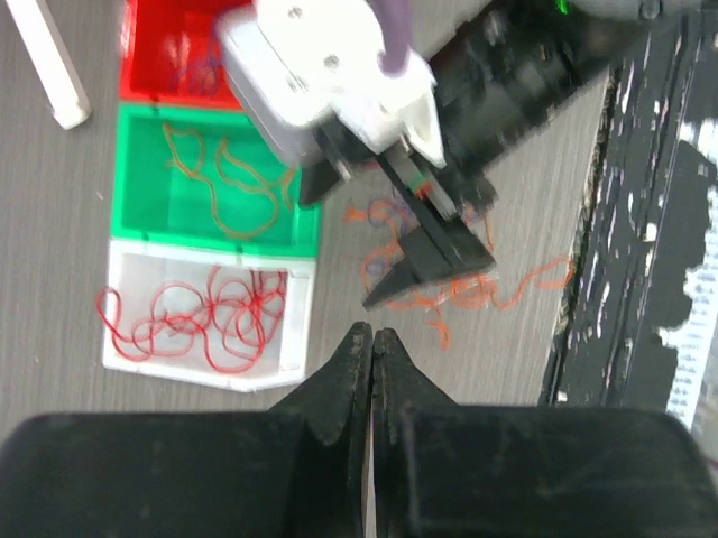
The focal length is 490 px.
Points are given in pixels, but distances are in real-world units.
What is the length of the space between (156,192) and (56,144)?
148mm

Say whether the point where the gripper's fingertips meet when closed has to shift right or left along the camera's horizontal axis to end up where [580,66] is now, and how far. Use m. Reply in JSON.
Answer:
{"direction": "right", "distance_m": 0.087}

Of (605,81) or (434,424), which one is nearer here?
(434,424)

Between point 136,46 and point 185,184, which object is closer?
point 136,46

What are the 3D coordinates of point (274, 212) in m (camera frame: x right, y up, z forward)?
(-0.085, 0.057, 0.496)

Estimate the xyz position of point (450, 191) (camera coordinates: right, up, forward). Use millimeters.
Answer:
(38, 32, 198)

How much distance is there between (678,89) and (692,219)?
0.393ft

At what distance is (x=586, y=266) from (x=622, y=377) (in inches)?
4.47

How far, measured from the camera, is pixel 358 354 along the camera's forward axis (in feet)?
0.363

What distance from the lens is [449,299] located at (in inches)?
18.89

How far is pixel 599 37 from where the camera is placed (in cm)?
17.9

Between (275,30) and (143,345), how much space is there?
1.317 ft

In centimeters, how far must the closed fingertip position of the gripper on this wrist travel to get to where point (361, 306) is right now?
34.6

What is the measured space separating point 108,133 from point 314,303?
11.22 inches

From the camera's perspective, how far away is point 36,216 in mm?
545

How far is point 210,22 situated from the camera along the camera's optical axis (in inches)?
19.25

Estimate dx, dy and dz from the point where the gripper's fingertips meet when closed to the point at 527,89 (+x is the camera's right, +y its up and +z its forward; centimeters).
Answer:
(6.6, 9.3, 4.8)

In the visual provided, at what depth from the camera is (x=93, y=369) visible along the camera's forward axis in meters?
0.549

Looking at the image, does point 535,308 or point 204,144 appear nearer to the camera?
point 535,308

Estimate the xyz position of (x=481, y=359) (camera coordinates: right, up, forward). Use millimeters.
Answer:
(123, -90, 479)

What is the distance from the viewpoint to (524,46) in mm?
192

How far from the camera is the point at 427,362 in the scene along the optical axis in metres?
0.488

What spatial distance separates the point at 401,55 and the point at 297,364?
375 mm

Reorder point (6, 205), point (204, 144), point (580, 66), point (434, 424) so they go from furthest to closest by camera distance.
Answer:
point (6, 205), point (204, 144), point (580, 66), point (434, 424)

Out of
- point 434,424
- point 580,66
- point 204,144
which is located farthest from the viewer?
point 204,144

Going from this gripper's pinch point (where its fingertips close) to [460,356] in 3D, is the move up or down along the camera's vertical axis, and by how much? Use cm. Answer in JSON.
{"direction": "down", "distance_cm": 7.0}

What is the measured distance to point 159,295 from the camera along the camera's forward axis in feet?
1.636
